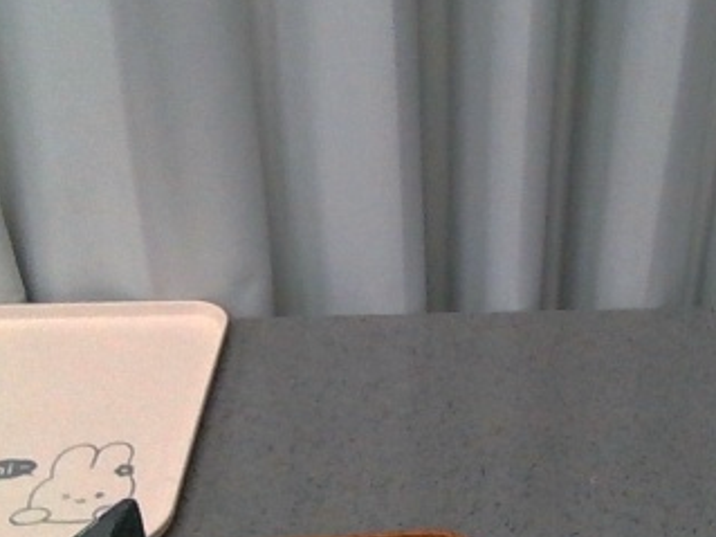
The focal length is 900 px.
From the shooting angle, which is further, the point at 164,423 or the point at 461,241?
the point at 461,241

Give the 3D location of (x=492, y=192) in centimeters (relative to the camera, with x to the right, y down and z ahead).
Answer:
(10.4, -5.8, 68.7)

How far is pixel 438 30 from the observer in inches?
25.59

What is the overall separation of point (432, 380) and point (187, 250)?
0.22m

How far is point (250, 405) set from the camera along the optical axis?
2.026 ft

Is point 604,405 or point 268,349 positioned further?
point 268,349

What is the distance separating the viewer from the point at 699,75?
639 millimetres

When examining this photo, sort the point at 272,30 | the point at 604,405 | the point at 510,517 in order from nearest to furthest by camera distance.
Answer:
the point at 510,517 → the point at 604,405 → the point at 272,30

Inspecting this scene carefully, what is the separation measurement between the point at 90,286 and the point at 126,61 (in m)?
0.19

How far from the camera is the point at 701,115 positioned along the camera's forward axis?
65.8 centimetres

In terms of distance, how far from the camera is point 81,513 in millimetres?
523

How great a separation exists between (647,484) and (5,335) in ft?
1.62

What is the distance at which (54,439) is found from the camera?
0.59 meters

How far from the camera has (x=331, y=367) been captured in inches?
25.80

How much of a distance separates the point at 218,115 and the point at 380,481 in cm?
28.8

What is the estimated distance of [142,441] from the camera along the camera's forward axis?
0.58 metres

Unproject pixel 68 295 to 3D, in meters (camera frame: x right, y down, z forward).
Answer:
(-0.231, 0.022, 0.732)

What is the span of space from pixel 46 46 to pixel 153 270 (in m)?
0.18

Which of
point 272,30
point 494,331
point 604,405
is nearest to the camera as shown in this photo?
point 604,405

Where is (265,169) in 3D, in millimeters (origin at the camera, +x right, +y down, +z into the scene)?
(-69, -74, 690)

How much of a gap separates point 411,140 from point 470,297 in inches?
5.91

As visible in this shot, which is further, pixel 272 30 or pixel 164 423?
pixel 272 30

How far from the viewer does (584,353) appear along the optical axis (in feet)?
2.16
